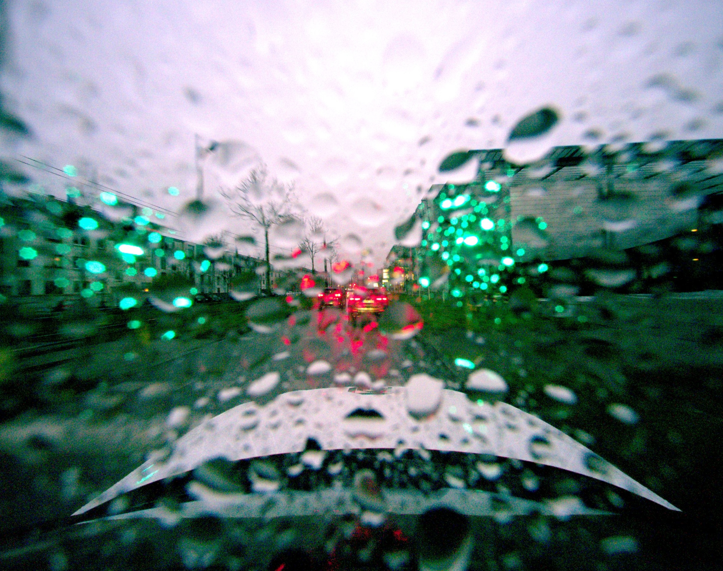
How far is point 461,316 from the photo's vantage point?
478 inches

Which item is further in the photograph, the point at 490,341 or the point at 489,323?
the point at 489,323

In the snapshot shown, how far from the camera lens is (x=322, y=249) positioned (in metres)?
29.0

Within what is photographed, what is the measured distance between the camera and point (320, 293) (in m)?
19.5

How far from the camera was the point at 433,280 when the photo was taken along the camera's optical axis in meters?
61.5

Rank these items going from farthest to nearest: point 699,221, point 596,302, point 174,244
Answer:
1. point 174,244
2. point 699,221
3. point 596,302

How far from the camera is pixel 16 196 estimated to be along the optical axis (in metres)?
4.10

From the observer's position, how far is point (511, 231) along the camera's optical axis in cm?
3512

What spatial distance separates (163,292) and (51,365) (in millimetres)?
54021

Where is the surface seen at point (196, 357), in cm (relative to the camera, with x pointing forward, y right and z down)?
(614, -385, 164)

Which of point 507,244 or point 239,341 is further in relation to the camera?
point 507,244

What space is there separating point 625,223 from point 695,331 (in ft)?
124

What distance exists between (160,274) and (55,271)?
16.5 meters

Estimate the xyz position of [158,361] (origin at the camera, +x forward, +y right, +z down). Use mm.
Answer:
(5907, -4550, 1671)

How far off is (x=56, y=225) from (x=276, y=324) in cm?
4062

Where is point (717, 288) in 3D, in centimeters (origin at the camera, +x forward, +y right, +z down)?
(2471, 3202, 44)

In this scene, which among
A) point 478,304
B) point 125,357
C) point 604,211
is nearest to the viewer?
point 125,357

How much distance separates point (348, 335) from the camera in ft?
37.6

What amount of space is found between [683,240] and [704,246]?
272 centimetres

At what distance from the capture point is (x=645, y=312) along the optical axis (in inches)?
421

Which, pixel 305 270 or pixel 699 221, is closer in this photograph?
pixel 699 221

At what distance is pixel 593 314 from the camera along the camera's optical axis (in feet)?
35.7

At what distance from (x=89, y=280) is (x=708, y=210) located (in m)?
84.5
